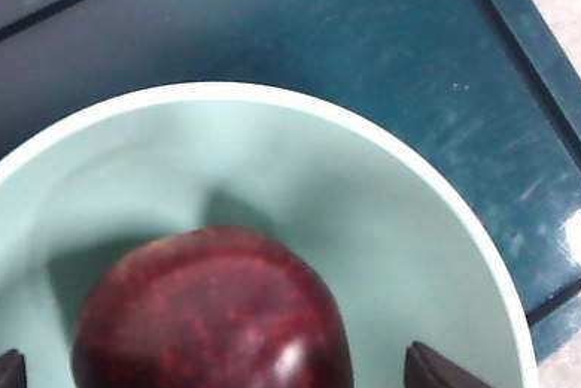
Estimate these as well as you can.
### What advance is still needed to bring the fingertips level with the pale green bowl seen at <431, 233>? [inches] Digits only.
1.4

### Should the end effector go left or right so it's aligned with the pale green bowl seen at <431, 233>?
right

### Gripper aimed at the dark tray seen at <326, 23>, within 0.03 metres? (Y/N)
N.

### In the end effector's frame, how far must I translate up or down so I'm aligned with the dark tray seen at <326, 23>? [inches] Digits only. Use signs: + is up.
2.0

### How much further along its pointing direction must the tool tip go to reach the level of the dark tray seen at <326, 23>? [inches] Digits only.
3.9

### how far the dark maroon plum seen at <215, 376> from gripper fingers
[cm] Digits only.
0.8

